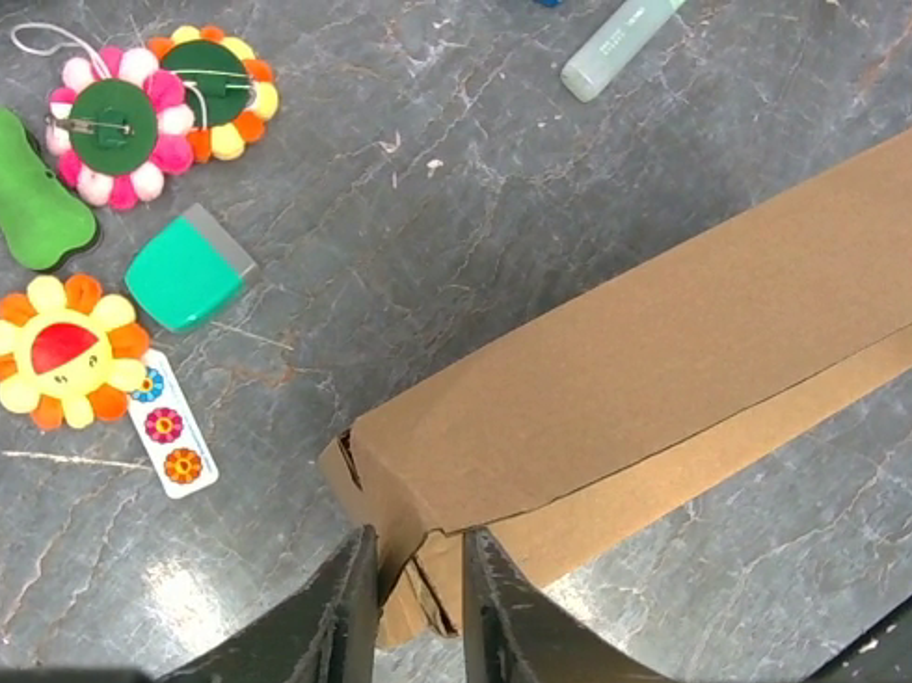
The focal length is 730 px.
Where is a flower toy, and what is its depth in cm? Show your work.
Pixel: (64, 345)
Opposite edges: (44, 275), (87, 423)
Span in the image = √((87 − 44)² + (423 − 275)²) = 154 px
True span ≈ 6.8 cm
Depth = focal length × true span / span in the image = 730 × 6.8 / 154 = 32.2 cm
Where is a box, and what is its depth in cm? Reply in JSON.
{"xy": [609, 410], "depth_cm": 18.1}
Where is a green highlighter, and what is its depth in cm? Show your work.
Pixel: (190, 270)
Opposite edges: (146, 312), (230, 236)
Span in the image = √((230 − 146)² + (312 − 236)²) = 113 px
True span ≈ 5.2 cm
Depth = focal length × true span / span in the image = 730 × 5.2 / 113 = 33.6 cm
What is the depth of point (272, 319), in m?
0.362
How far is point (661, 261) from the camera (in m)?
0.204
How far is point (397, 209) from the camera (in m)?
0.376
